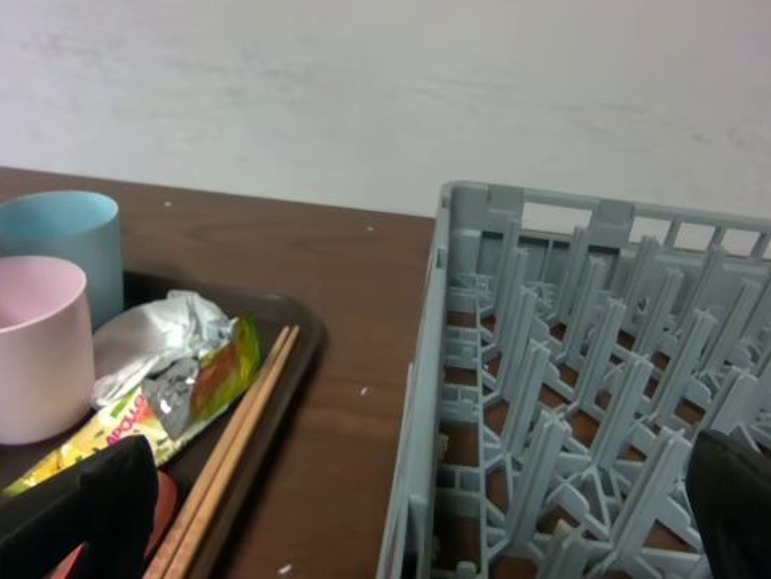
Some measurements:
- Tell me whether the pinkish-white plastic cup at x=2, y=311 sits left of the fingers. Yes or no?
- Yes
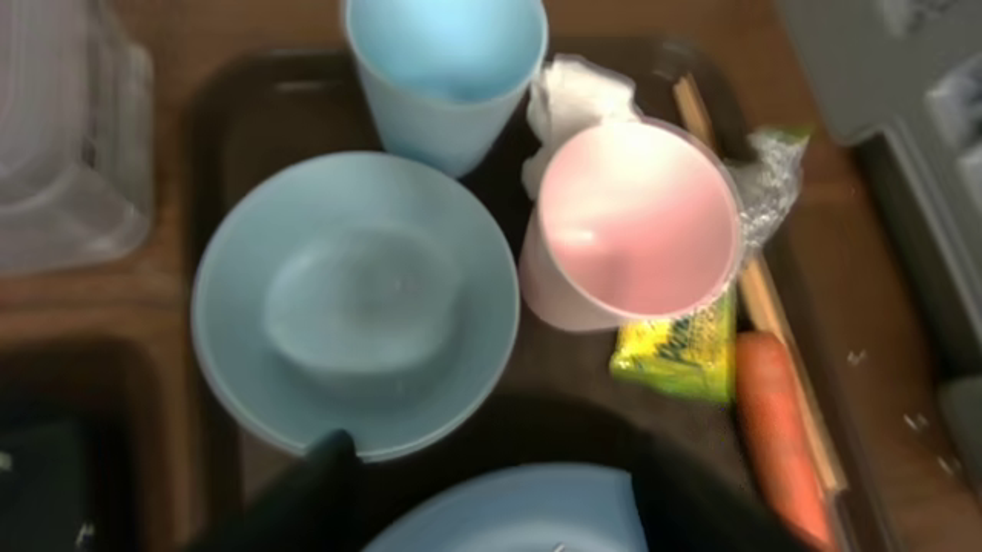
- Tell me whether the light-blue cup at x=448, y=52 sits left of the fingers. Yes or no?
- Yes
